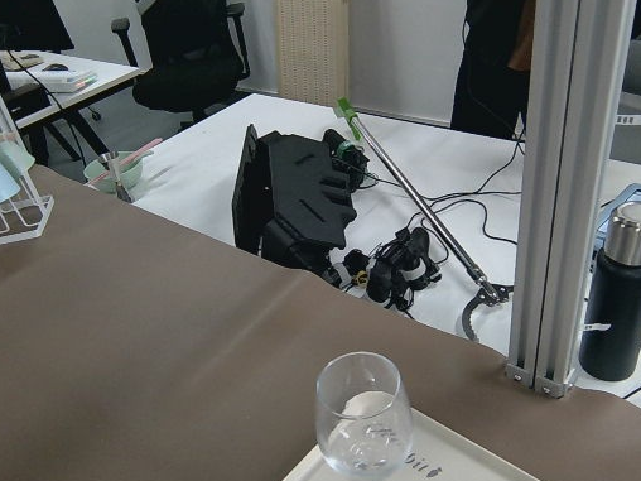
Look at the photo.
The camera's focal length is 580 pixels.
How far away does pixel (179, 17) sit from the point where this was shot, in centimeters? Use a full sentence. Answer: The range from the camera to pixel (179, 17) is 301.8 centimeters.
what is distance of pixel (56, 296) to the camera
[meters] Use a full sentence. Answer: From where the picture was taken, pixel (56, 296) is about 0.904 meters away.
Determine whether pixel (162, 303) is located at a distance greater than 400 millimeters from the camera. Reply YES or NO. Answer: YES.
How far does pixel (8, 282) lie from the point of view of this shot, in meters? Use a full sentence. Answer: In this image, the depth of pixel (8, 282) is roughly 0.951 meters.
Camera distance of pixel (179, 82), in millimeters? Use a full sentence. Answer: The distance from the camera to pixel (179, 82) is 2843 millimeters.
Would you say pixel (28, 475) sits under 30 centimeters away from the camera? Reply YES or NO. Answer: NO.
